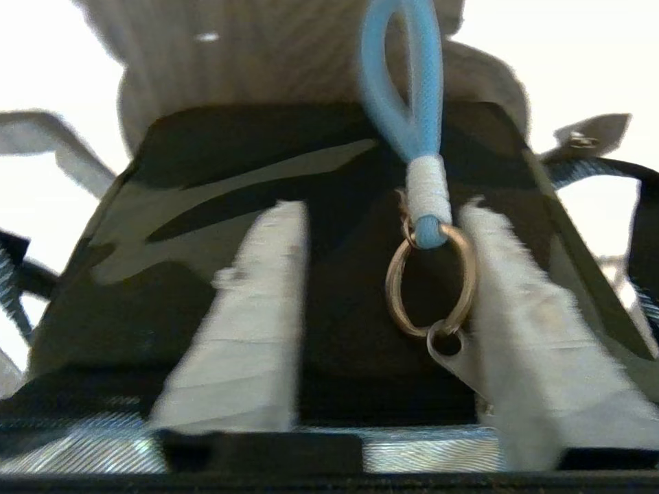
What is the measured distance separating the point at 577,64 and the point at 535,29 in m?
0.03

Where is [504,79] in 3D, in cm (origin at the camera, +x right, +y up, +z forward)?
(9.4, 9.0, 23.5)

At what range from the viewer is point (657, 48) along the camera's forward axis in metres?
0.23

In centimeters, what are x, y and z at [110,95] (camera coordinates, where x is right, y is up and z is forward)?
(-11.2, 7.8, 23.1)

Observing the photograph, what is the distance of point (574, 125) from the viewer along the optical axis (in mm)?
257

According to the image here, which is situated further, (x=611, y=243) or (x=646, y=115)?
(x=611, y=243)

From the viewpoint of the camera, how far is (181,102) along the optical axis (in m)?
0.24

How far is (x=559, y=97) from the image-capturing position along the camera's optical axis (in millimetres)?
245

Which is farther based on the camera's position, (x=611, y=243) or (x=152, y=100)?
(x=611, y=243)

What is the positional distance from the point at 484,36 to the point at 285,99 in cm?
10.7

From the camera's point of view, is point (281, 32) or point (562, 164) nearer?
point (281, 32)

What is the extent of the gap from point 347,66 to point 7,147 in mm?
187

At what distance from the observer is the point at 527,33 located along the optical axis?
0.22 m

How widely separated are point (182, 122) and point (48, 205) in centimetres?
10.5

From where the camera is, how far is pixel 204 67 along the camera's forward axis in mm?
226

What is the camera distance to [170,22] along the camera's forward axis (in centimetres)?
21.0

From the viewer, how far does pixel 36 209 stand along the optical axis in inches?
10.54

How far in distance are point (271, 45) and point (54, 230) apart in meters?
0.18

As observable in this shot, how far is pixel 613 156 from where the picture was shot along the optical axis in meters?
0.27

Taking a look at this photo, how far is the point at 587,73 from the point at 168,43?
0.22 meters

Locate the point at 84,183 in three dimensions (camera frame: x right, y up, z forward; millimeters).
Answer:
(-143, 37, 262)
